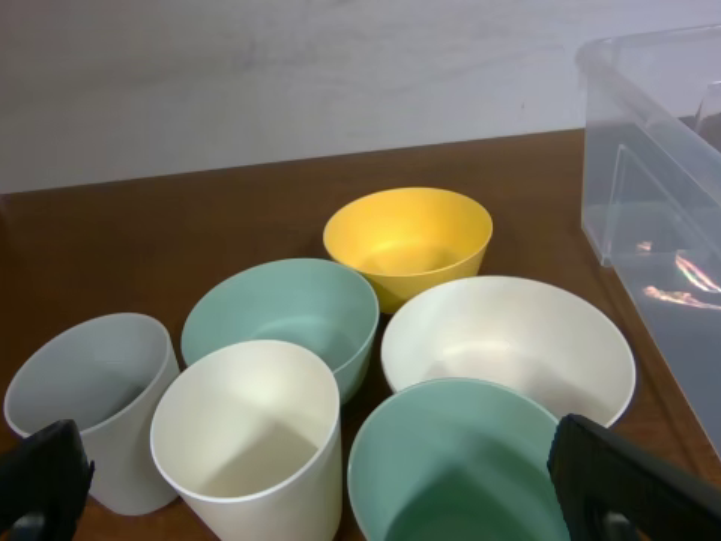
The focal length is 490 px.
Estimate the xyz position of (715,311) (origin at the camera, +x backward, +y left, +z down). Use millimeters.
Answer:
(-211, -147, 17)

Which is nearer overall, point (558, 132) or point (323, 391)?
point (323, 391)

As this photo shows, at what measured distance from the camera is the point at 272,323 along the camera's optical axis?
345 millimetres

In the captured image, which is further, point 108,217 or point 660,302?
point 108,217

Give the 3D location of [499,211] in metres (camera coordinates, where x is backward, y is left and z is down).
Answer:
(-0.451, -0.125, -0.054)

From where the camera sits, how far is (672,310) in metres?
0.27

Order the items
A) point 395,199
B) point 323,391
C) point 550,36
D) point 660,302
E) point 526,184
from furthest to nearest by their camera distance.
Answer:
point 550,36
point 526,184
point 395,199
point 660,302
point 323,391

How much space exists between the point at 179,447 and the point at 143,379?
82 millimetres

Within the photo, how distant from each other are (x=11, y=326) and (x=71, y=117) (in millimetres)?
309

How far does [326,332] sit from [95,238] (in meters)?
0.32

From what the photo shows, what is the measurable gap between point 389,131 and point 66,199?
42.1 cm

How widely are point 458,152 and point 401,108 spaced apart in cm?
8.3

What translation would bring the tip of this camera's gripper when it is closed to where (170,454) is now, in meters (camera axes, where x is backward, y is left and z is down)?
(-0.089, 0.066, 0.038)

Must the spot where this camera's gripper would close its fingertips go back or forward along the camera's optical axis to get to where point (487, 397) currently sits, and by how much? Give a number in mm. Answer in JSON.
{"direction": "forward", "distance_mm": 98}

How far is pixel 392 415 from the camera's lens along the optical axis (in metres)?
0.19

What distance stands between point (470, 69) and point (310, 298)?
349 millimetres

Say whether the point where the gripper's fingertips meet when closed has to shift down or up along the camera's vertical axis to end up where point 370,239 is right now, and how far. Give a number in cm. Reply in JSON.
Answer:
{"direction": "up", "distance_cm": 5.9}

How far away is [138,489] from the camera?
0.741ft

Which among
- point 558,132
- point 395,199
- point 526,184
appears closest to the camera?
point 395,199

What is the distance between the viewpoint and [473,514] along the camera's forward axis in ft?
0.72

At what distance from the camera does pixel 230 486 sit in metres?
0.22

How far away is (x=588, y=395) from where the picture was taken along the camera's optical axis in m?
0.26

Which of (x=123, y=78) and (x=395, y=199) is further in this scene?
(x=123, y=78)

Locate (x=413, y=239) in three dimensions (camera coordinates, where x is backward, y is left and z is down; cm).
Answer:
(-41.2, -4.3, -2.6)

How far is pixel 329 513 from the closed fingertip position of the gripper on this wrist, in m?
0.12

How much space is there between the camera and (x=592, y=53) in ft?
1.11

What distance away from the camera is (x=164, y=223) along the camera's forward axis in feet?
1.68
